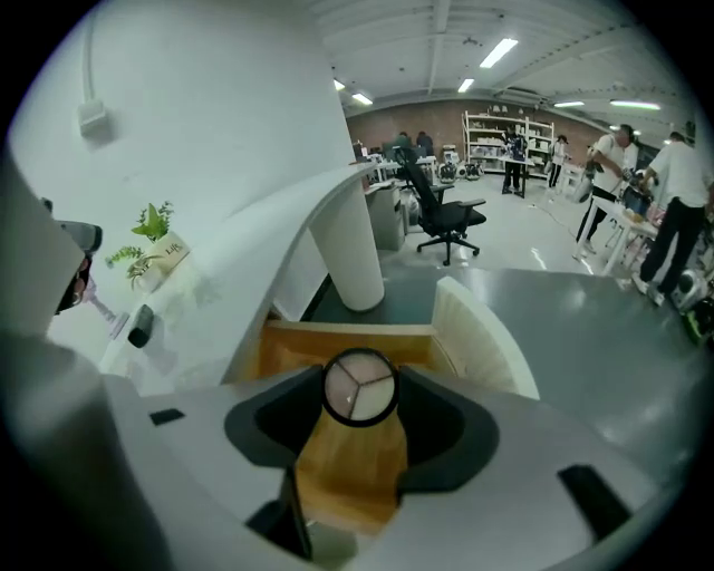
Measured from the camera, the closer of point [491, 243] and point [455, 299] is point [455, 299].
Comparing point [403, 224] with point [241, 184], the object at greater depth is point [403, 224].
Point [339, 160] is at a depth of one hundred thirty-five centimetres.
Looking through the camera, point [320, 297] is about one hundred nineteen centimetres away.
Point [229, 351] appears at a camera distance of seven centimetres.
